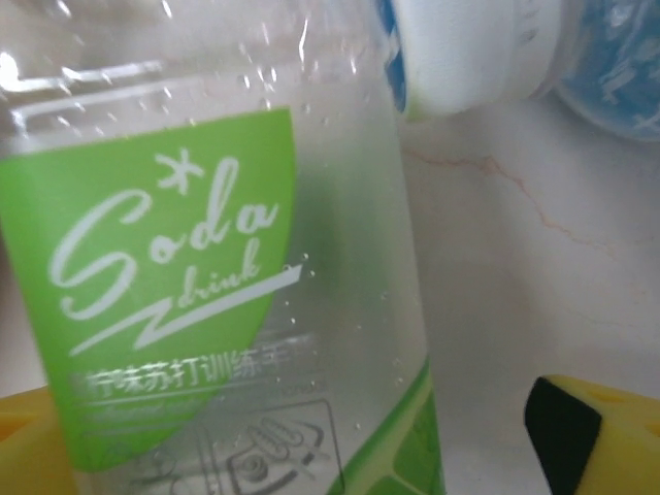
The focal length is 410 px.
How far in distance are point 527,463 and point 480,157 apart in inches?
3.32

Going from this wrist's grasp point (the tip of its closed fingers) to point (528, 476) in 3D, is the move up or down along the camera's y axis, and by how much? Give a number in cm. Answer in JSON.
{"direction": "down", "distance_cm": 3.0}

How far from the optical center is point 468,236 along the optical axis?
3.96 inches

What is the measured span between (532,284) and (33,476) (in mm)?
109

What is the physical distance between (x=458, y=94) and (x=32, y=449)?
0.280 feet

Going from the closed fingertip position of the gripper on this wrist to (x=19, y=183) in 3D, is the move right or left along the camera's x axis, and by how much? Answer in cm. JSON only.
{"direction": "left", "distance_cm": 3.8}

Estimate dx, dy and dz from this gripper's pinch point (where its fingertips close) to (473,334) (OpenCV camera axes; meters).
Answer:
(0.036, -0.011, 0.011)

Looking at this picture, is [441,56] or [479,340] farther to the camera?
[479,340]

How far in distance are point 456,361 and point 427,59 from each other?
77mm

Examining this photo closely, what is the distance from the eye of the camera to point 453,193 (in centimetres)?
9.9

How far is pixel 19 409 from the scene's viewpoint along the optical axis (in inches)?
2.83

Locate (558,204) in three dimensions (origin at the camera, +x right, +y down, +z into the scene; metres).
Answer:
(0.057, -0.011, 0.099)

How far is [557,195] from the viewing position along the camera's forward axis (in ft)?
0.32

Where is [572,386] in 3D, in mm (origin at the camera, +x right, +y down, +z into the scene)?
(51, 29, 83)

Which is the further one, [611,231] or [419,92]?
[611,231]

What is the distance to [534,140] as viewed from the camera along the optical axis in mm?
97

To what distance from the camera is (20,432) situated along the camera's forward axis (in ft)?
0.21

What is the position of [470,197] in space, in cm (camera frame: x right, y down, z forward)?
(3.5, -1.2, 9.9)

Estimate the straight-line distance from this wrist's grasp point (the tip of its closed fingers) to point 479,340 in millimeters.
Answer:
40

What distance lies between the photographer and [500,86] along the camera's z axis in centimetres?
6.1

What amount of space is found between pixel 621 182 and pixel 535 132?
0.081 ft

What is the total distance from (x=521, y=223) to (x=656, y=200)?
1.31 inches

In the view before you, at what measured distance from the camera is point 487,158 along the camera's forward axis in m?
0.10

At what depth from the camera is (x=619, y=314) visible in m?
0.10

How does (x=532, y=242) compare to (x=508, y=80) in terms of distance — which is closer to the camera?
(x=508, y=80)
